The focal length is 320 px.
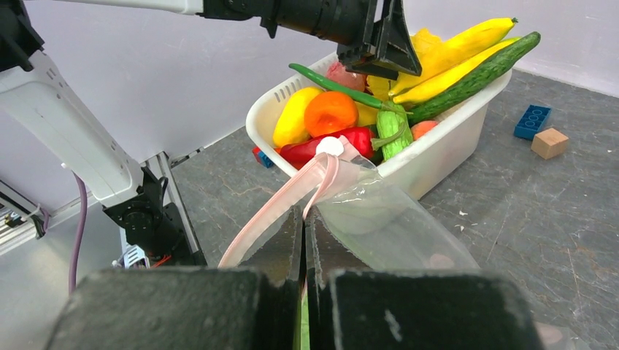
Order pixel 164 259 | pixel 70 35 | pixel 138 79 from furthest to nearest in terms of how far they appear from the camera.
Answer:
pixel 138 79 → pixel 70 35 → pixel 164 259

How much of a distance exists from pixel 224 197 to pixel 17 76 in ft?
1.152

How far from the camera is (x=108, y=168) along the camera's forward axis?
0.403 metres

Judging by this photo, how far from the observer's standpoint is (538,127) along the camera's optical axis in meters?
0.485

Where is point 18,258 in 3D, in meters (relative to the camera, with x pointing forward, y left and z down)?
(0.639, 0.591, 0.168)

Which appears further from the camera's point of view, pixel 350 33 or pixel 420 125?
pixel 420 125

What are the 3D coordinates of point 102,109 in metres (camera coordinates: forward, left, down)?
(0.670, 0.440, -0.142)

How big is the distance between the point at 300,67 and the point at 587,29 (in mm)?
487

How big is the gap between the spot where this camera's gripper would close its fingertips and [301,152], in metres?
0.314

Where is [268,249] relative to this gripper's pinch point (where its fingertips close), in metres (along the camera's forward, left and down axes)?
(-0.057, 0.010, 0.005)

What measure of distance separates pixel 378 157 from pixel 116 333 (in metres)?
0.431

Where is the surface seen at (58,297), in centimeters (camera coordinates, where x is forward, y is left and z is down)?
(54.0, 43.2, 20.9)

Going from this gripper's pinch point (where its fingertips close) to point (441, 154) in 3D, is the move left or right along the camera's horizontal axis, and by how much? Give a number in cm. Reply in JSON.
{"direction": "right", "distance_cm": 18.0}

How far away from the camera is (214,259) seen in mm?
509

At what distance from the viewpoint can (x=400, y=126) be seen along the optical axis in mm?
425

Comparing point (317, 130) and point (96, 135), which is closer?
point (96, 135)

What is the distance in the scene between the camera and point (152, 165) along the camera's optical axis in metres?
0.749

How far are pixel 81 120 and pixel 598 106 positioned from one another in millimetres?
755

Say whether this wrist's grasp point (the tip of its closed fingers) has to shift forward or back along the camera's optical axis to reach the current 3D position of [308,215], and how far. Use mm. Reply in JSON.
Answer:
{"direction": "back", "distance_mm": 21}

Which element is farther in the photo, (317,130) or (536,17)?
(536,17)

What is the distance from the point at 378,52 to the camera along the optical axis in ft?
1.226

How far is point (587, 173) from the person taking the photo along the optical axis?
0.436m

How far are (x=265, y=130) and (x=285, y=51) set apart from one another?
0.376 meters

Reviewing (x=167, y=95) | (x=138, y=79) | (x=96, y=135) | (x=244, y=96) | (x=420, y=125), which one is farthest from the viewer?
(x=244, y=96)

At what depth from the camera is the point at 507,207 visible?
1.419 feet

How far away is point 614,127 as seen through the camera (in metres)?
0.478

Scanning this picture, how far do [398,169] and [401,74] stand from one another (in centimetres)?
18.2
